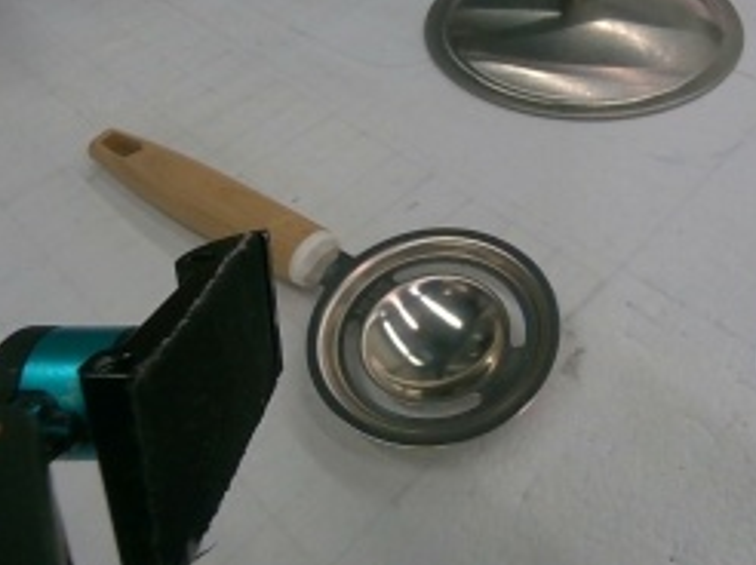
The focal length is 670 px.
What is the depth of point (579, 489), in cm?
17.1
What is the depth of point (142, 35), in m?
0.336
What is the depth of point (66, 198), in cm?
25.7
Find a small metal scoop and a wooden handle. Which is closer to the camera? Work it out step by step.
Small metal scoop: pixel (434, 320), depth ≈ 19.8 cm
Wooden handle: pixel (210, 204), depth ≈ 22.5 cm
Depths: 19.8 < 22.5
Answer: small metal scoop
